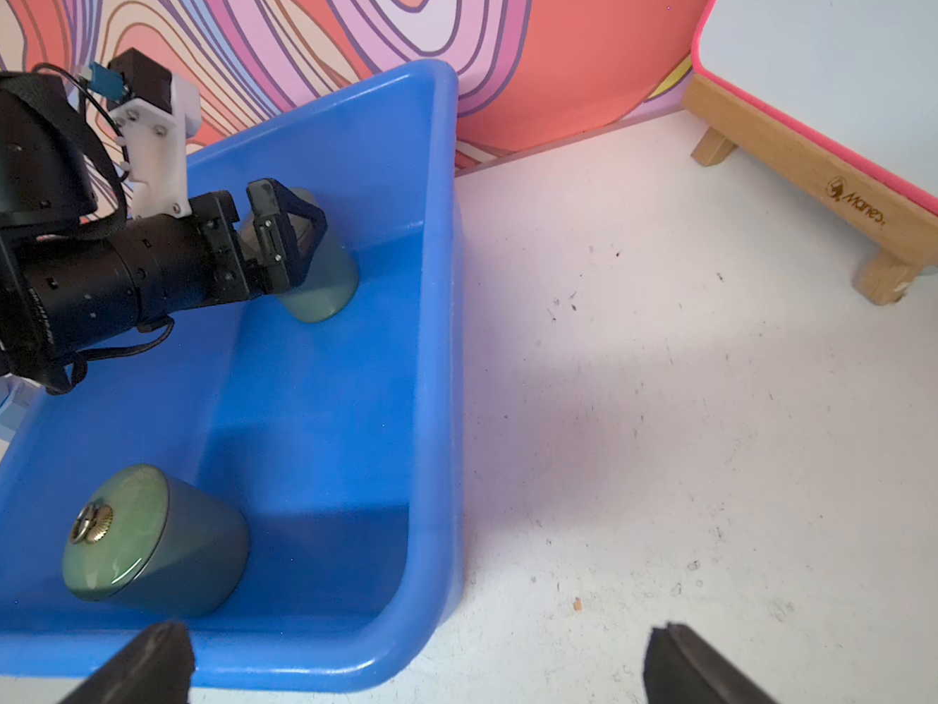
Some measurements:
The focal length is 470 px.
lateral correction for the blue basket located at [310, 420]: 101 millimetres to the left
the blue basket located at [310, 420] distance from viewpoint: 402 millimetres
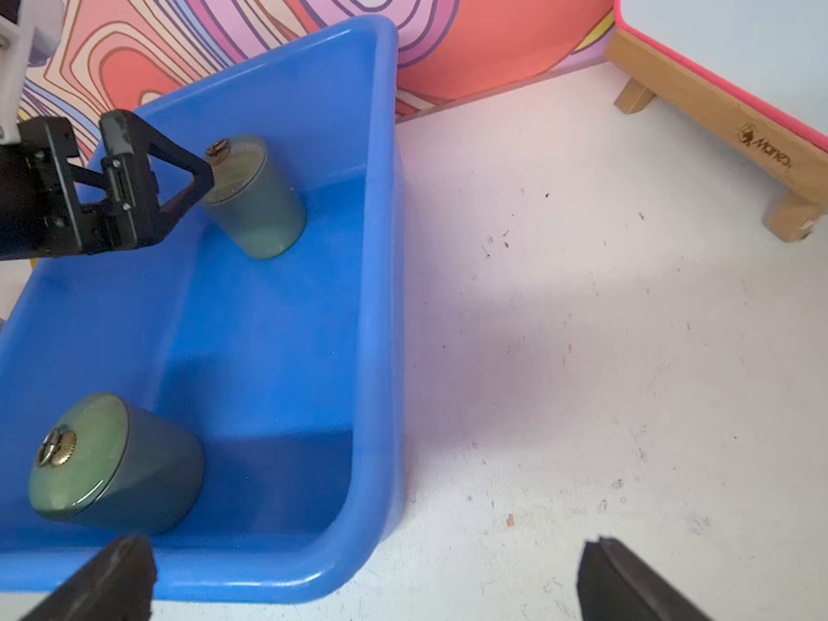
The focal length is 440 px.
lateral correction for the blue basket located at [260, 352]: 106 millimetres to the left
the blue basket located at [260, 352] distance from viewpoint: 402 millimetres
